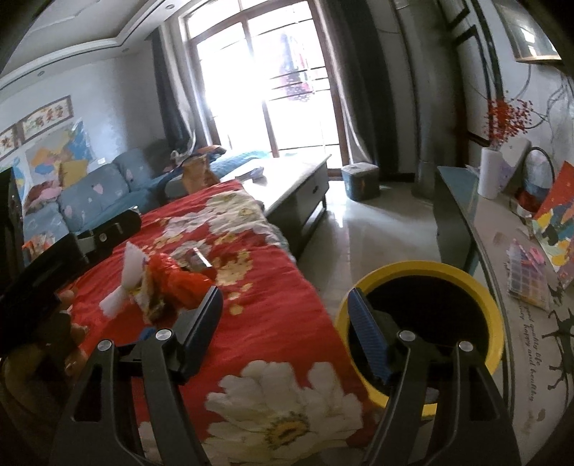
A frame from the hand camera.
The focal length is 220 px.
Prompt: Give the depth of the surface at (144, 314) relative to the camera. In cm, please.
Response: 27.2 centimetres

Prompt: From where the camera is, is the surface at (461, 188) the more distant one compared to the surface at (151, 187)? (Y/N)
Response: N

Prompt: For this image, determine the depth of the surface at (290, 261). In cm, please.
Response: 35.0 centimetres

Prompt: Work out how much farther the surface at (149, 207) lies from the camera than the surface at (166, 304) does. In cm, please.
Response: 161.6 centimetres

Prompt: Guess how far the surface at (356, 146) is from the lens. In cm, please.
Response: 179.3 centimetres

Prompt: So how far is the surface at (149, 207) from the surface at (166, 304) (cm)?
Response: 204.2 centimetres

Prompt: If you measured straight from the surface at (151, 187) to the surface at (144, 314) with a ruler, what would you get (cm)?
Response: 224.1 centimetres

